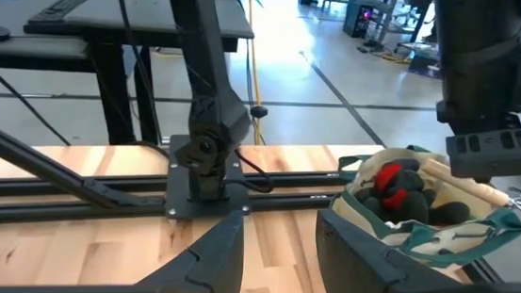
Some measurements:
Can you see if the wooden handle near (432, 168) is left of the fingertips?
no
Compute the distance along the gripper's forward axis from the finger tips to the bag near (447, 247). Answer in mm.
About 177 mm, forward only.
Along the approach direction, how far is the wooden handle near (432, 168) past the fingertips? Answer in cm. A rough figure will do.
Around 29 cm to go.
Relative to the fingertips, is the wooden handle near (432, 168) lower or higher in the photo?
The wooden handle near (432, 168) is higher in the photo.
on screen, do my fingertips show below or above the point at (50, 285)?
In the photo, the fingertips are above the point at (50, 285).
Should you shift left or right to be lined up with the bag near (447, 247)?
Right, I think.
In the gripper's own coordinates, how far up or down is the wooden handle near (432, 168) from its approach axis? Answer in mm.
Move the gripper 87 mm down.
